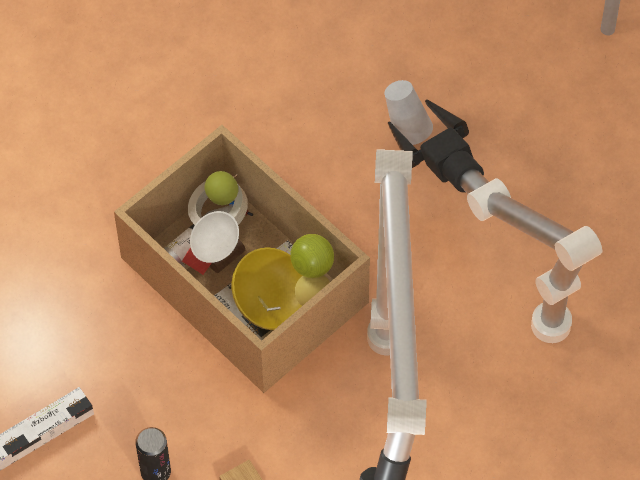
What's the real length of the cup at <407, 112>, longest dimension? 0.12m
How far back from the lens is the cup at <407, 112>? 4.47m
Would a ruler show the cup at <407, 112> as wider than 0.029m? (yes/no) yes
Can you tell how far the can at <153, 454> is from the camera? 4.12m
How wide should I open the fingers to get around the bowl at <214, 237>? 0.09m
